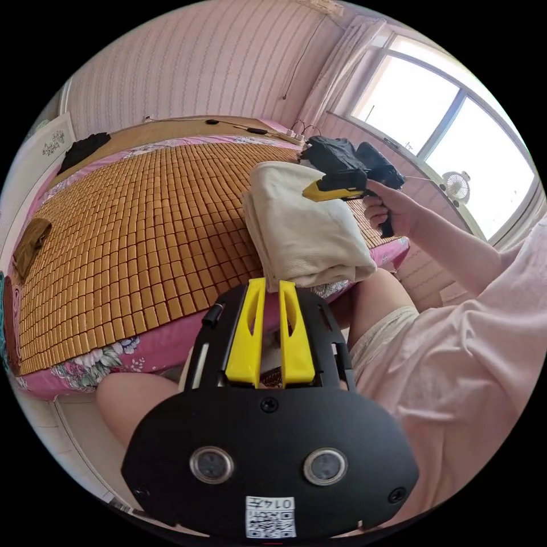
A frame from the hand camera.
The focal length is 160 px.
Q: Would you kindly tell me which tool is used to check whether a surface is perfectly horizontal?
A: A spirit level
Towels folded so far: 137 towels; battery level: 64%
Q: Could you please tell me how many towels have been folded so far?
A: 137 towels
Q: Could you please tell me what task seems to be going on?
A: A person seems to be using hand-held grippers to fold or handle a cream-coloured cloth on a bed.
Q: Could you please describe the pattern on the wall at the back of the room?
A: The wall is pale pink with vertical stripes.
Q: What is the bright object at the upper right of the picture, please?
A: A window
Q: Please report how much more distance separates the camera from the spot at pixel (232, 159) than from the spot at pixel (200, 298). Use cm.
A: around 30.0 centimetres
